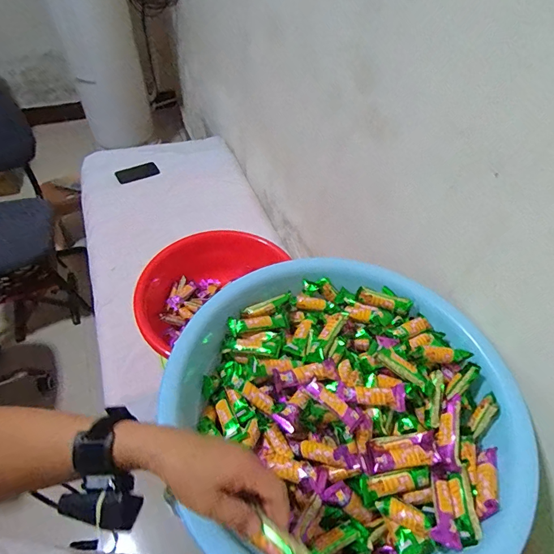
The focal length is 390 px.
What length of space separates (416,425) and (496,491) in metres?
0.108

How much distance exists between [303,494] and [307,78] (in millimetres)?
949

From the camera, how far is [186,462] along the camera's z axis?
0.334 metres

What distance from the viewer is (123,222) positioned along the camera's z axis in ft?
4.698

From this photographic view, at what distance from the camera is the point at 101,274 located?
123.8cm

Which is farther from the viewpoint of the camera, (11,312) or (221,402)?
(11,312)

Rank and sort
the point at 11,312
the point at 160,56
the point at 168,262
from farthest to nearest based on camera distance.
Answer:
the point at 160,56
the point at 11,312
the point at 168,262

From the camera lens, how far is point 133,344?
1.035 meters

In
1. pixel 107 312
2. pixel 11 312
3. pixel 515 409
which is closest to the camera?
pixel 515 409

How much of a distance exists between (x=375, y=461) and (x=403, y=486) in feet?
0.133

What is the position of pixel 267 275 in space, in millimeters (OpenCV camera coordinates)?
(-16, -2, 619)

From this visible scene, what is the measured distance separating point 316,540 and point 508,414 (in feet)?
0.957

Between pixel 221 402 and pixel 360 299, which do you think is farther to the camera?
pixel 360 299

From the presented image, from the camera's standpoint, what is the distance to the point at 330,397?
0.510 m

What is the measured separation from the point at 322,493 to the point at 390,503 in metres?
0.083

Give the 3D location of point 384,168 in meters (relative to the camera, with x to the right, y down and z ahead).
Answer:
(0.206, -0.207, 0.736)

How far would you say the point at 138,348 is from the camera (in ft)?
3.388

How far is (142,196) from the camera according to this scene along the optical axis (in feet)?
5.052

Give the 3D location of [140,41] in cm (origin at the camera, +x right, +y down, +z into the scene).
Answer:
(-75.0, -129.0, 210.0)

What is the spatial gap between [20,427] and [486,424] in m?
0.537

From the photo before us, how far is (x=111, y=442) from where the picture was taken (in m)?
0.344

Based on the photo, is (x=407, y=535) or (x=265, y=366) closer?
(x=407, y=535)

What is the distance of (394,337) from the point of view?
0.575m
